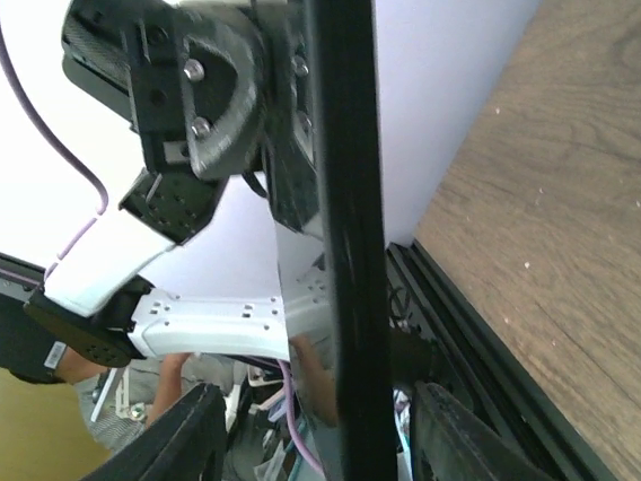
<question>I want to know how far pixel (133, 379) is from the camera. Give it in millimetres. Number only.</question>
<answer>1140</answer>
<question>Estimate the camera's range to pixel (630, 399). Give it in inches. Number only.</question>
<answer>10.8</answer>
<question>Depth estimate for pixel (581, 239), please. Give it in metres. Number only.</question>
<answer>0.363</answer>
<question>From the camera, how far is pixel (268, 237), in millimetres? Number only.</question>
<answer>741</answer>
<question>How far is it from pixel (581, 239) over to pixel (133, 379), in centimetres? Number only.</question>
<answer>111.5</answer>
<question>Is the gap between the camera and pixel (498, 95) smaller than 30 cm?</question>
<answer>No</answer>
